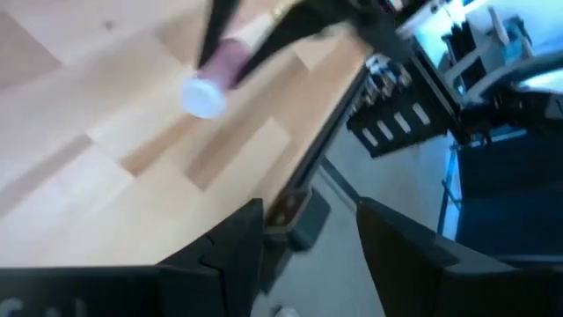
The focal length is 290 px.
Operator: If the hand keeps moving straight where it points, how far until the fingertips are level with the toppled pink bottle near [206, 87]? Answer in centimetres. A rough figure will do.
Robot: 8
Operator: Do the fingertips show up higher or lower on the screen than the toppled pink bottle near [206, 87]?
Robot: lower
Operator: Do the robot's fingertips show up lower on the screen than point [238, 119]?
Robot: yes
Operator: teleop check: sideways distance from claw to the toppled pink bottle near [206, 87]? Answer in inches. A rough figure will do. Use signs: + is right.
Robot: -2
